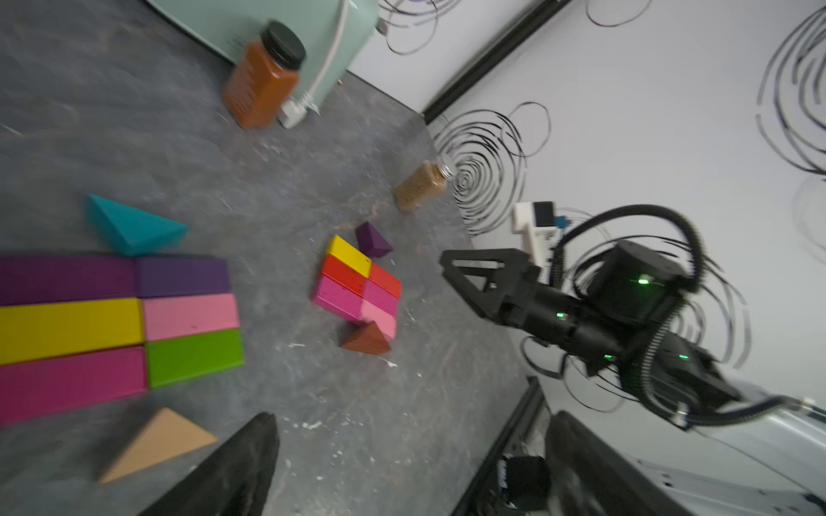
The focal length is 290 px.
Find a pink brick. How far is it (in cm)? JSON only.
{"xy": [193, 314], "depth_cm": 22.6}
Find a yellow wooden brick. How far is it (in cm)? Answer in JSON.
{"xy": [340, 248], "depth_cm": 36.8}
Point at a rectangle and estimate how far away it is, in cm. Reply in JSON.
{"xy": [84, 330], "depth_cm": 18.0}
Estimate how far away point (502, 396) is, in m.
0.567
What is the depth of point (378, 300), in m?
0.385
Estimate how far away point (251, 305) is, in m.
0.276
